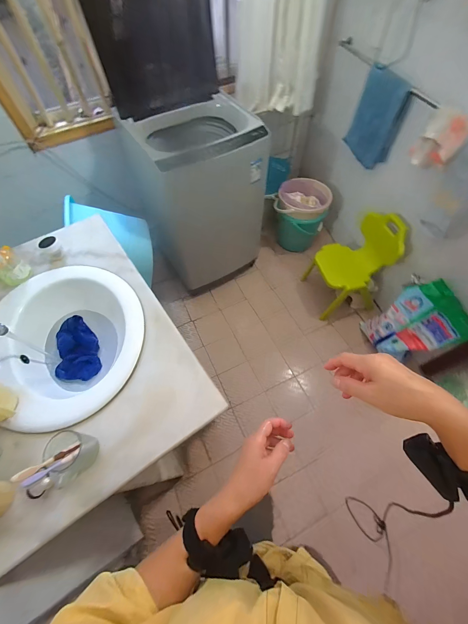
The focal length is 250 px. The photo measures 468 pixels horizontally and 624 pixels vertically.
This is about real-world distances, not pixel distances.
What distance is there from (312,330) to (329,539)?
102.4 cm

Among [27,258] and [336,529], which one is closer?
[27,258]

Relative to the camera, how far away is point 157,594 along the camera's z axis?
1.003 ft

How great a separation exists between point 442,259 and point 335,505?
1.255 meters

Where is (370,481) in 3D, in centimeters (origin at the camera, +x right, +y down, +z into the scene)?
(65.4, 81.6, 121.9)

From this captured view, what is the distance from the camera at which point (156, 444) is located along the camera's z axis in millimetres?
594

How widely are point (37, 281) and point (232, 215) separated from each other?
1092 mm

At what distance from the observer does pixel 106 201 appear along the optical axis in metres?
1.539

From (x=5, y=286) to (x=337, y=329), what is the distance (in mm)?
1661

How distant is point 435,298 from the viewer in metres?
1.279

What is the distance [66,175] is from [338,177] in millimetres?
1753

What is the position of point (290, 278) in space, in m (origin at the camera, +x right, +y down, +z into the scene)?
(0.412, -0.243, 1.864)

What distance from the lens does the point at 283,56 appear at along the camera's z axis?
1400mm

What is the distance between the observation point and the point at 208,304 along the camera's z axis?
1.695m

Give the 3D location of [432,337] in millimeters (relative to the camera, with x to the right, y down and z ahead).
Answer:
(1026, 133, 1314)

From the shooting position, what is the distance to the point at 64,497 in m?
0.536

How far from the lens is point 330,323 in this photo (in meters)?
1.698

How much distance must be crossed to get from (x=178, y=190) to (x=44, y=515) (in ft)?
4.634

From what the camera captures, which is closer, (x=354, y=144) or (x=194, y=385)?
(x=194, y=385)

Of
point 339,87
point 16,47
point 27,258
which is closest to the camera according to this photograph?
point 27,258

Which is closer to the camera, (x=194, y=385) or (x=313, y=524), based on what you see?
(x=194, y=385)

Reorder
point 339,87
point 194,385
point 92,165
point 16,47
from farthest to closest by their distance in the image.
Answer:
1. point 339,87
2. point 92,165
3. point 16,47
4. point 194,385

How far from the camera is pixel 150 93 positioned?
4.409ft
